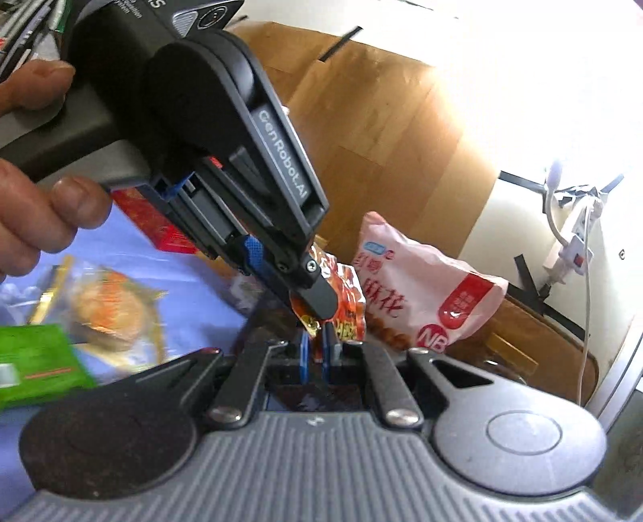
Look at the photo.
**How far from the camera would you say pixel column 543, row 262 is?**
about 30.8 centimeters

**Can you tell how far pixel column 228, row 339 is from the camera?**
about 31.4 centimeters

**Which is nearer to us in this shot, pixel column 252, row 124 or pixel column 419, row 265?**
pixel column 252, row 124

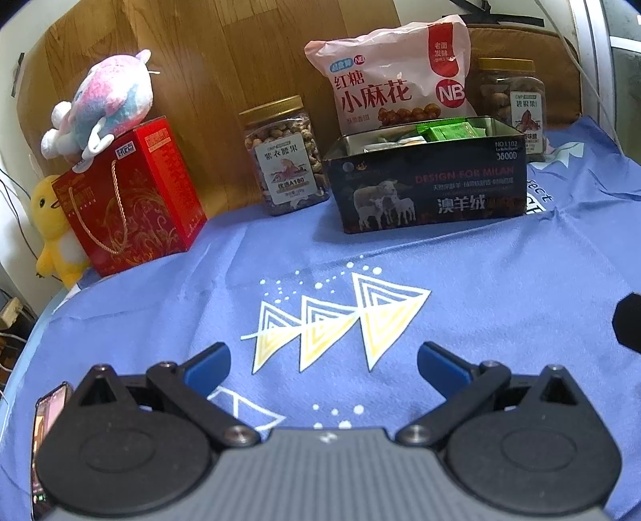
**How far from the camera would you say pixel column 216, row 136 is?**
about 41.3 centimeters

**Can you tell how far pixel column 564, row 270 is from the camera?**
about 18.3 centimeters

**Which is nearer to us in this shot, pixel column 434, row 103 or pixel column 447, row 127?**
pixel column 447, row 127

